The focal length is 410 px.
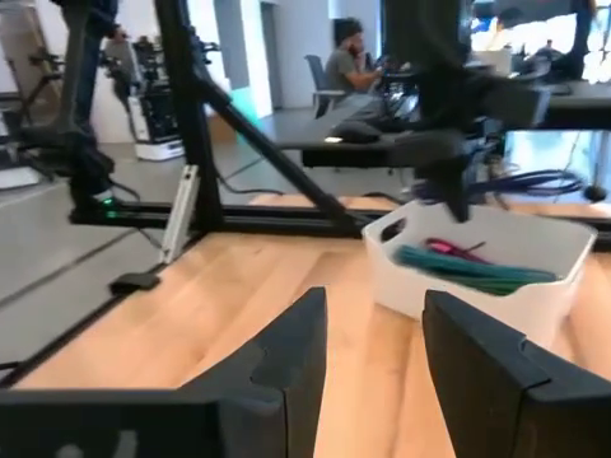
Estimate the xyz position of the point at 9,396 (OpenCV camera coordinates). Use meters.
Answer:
(-0.025, 0.014, 0.038)

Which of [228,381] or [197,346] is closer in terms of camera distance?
[228,381]

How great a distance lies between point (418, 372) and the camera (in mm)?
338

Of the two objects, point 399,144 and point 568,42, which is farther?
point 568,42

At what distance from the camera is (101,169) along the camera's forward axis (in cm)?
71.2

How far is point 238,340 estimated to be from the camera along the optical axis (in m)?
0.403

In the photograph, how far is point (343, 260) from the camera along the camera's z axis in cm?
53.4

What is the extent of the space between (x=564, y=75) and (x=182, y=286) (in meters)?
1.060

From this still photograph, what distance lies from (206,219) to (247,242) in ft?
0.279

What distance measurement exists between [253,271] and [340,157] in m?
0.442

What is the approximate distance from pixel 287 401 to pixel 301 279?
440mm

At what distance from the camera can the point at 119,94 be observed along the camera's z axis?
14.367 ft

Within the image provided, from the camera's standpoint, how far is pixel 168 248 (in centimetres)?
58.5

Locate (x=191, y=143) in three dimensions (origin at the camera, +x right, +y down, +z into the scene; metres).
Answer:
(-0.162, -0.124, 0.612)

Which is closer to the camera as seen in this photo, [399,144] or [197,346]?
[399,144]

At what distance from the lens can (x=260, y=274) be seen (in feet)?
1.704

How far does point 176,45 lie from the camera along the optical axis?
22.12 inches
